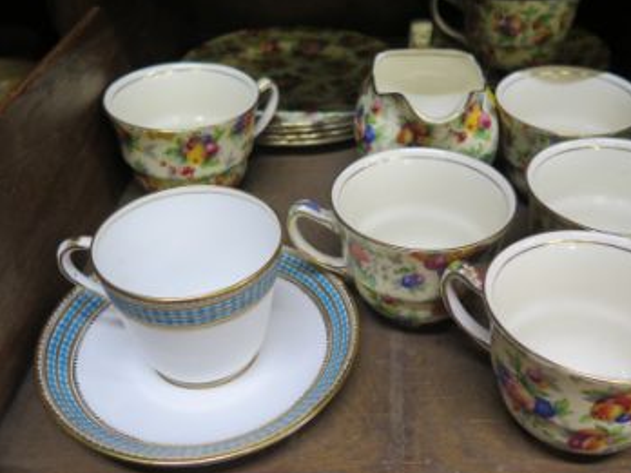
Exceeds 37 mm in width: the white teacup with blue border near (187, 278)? yes
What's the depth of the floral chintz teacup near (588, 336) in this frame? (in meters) That's 0.529 m.
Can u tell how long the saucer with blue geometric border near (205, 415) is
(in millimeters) It measures roughly 135 mm.
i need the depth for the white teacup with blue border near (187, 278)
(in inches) Estimated at 21.4 in.
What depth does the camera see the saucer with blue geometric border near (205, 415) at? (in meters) 0.490 m, roughly.
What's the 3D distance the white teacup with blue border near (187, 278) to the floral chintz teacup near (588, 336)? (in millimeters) About 188 mm.
